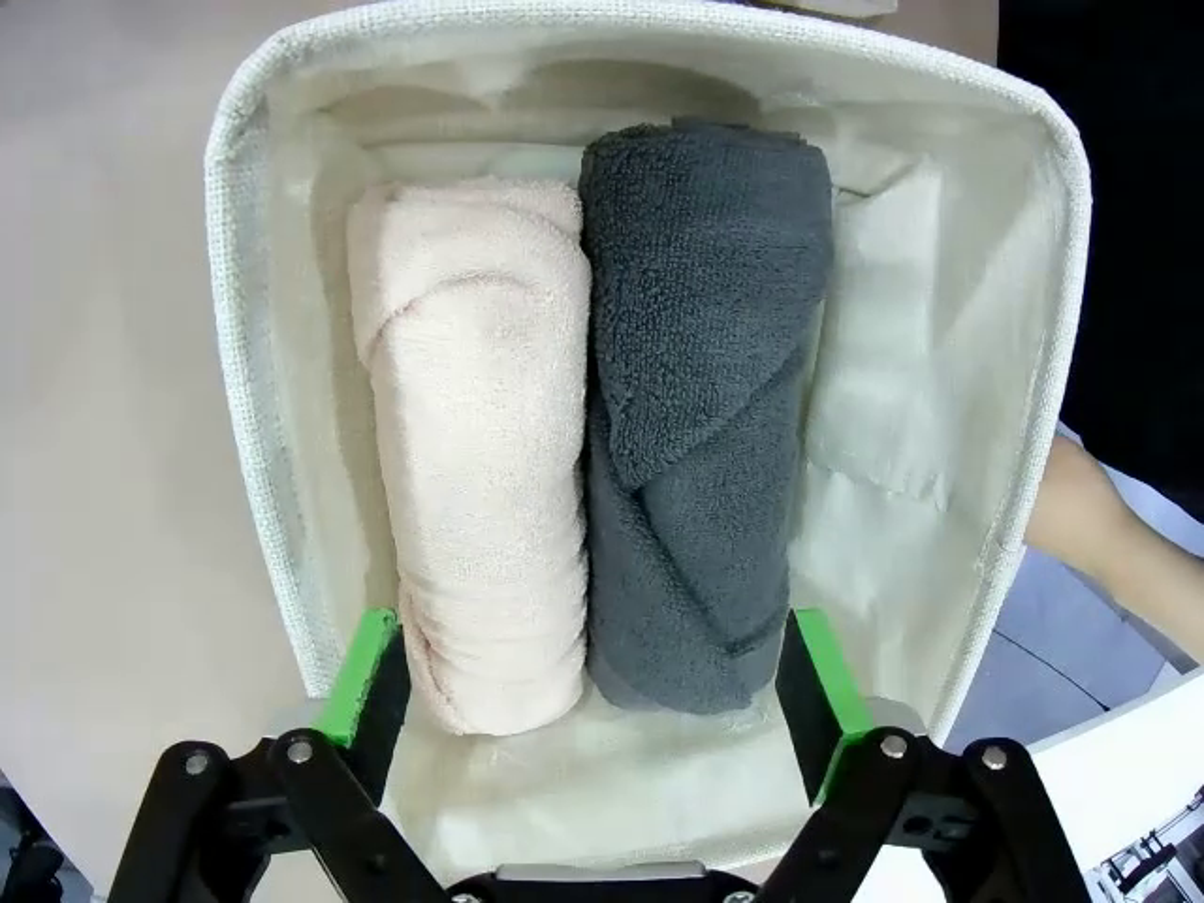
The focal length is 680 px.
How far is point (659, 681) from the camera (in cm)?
25.3
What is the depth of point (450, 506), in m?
0.199
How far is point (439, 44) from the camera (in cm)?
12.4
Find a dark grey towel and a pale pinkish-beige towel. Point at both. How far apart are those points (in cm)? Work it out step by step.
Dark grey towel: pixel (704, 414), depth ≈ 20.1 cm
Pale pinkish-beige towel: pixel (478, 452), depth ≈ 19.0 cm
Offset across the image ≈ 6.6 cm
Depth offset = 20.1 − 19.0 = 1.1 cm
Total distance = √(offset across the image² + depth offset²) = √(6.6² + 1.1²) = 6.7 cm
